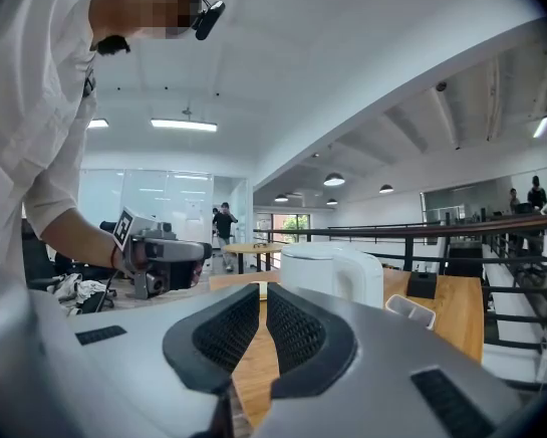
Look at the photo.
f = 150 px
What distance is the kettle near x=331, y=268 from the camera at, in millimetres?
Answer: 203 millimetres from the camera.
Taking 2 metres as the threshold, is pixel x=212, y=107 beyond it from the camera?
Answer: yes
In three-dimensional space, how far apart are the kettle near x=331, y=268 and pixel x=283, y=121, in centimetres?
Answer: It comes to 323.3 centimetres.
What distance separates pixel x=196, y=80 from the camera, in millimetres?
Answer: 2092 millimetres.
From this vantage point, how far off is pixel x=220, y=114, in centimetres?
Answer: The depth is 305.2 centimetres.
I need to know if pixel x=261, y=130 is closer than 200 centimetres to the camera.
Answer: no
